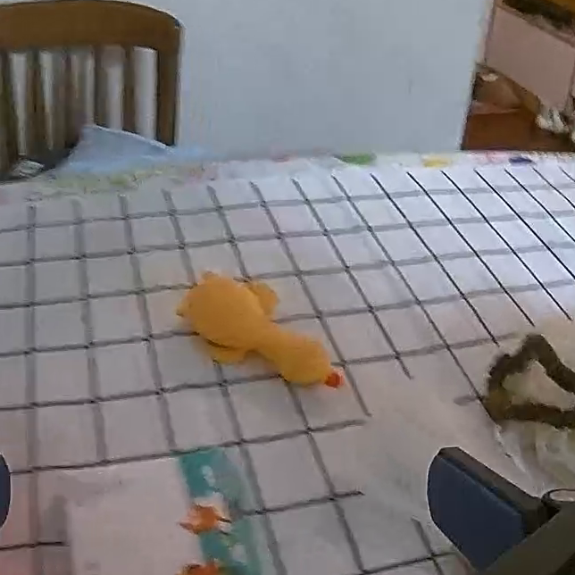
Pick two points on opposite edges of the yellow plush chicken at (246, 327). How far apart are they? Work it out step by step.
Physical size ≈ 9.5 cm
Edge pixels: (200, 278), (301, 387)
Apparent size = √((301 − 200)² + (387 − 278)²) = 149 px
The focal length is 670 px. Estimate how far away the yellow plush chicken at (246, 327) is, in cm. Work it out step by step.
Distance from the camera = focal length × physical size / apparent size = 670 × 9.5 / 149 = 42.7 cm
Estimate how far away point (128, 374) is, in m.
0.41
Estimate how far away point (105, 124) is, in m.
1.15
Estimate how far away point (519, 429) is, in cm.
36.5
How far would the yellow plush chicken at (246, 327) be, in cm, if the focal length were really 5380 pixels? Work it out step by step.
Distance from the camera = focal length × physical size / apparent size = 5380 × 9.5 / 149 = 343.0 cm
